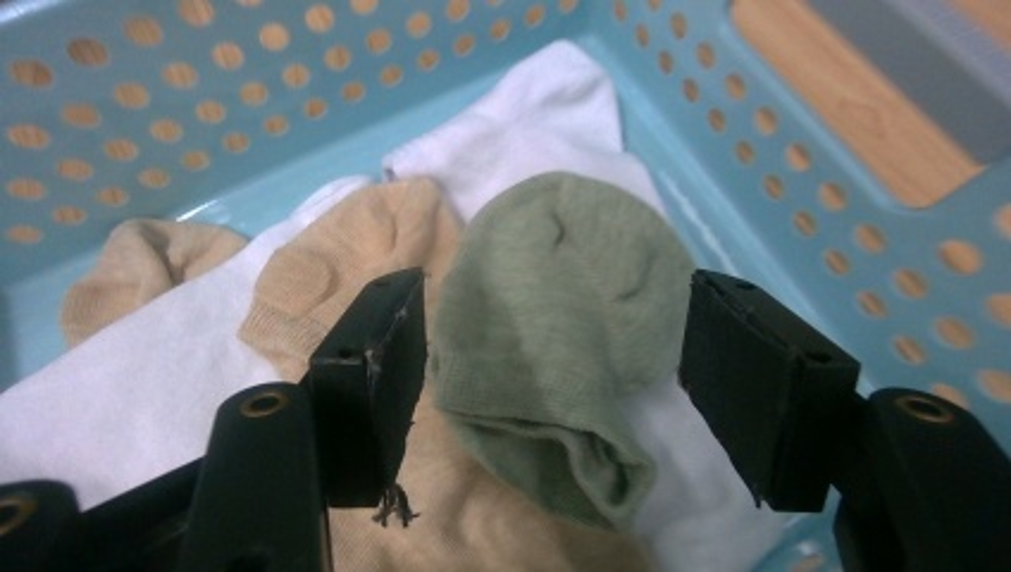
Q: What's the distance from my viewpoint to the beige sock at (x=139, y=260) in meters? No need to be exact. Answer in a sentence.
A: The depth is 0.18 metres.
